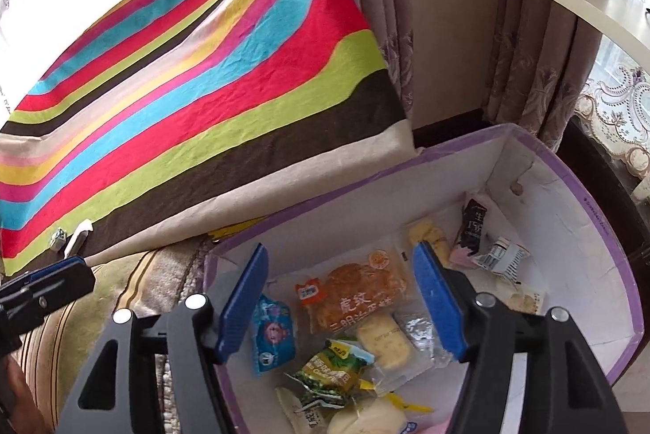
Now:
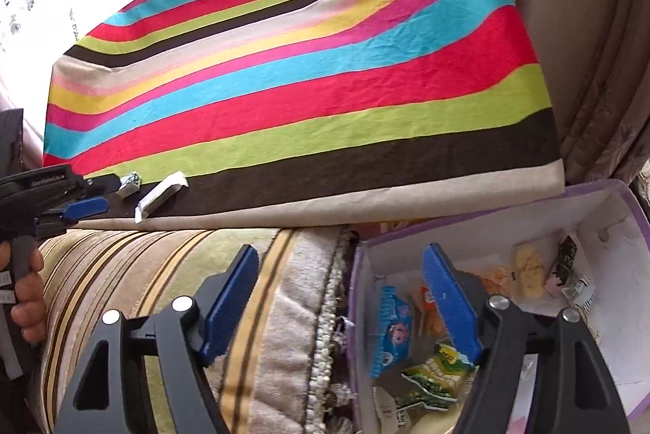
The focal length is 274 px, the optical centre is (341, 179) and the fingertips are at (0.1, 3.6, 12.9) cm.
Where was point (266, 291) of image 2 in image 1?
[129, 303]
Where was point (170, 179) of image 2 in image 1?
[80, 227]
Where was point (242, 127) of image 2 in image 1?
[124, 170]
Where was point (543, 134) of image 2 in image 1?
[372, 101]
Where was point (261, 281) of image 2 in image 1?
[126, 295]
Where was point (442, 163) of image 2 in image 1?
[263, 161]
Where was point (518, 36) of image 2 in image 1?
[340, 10]
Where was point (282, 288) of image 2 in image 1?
[141, 299]
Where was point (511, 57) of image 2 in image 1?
[335, 33]
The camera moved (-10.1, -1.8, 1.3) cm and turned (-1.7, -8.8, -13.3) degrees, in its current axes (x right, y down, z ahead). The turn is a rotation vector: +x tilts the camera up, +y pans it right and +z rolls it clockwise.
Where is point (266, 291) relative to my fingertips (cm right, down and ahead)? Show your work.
In image 1: (129, 303)
Lens distortion: too large to triangulate
Depth by eye ≈ 14.9 cm
Right of the camera ≈ -4.5 cm
Down from the camera ≈ 6.7 cm
Offset = (right, down, depth) - fingertips = (-4.5, 6.7, 14.9) - (0.1, 3.6, 12.9) = (-4.6, 3.1, 2.0) cm
Between the fingers? no
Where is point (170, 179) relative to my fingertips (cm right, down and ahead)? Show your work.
In image 1: (80, 227)
Lens distortion: too large to triangulate
Depth by eye ≈ 22.8 cm
Right of the camera ≈ -16.6 cm
Down from the camera ≈ 0.1 cm
Offset = (right, down, depth) - fingertips = (-16.6, 0.1, 22.8) - (0.1, 3.6, 12.9) = (-16.7, -3.5, 9.9) cm
Between the fingers? no
